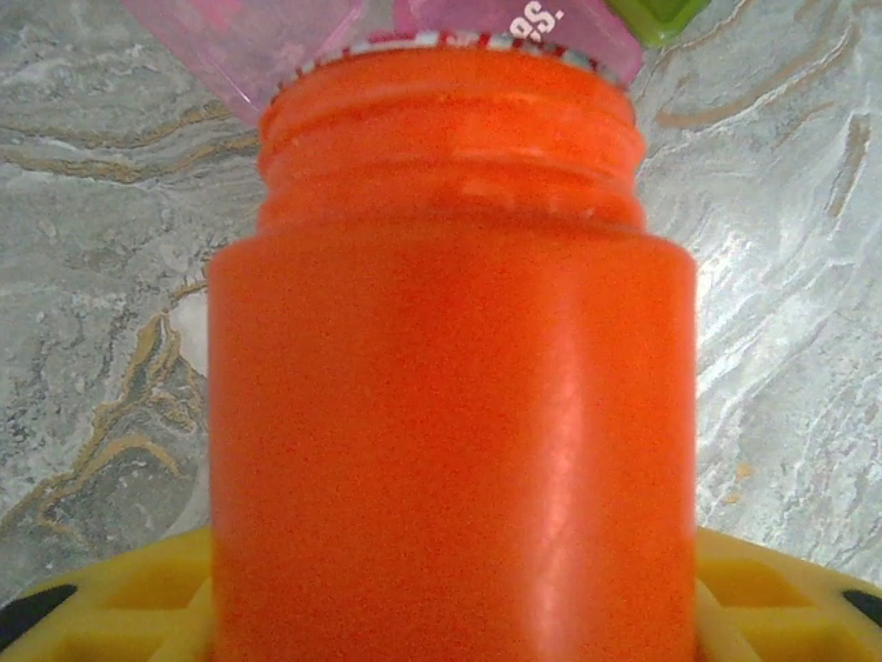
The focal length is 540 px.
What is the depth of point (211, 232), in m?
0.110
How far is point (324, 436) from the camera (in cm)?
5.0
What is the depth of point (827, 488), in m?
0.137
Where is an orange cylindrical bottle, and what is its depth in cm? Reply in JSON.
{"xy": [451, 386], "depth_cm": 4.8}
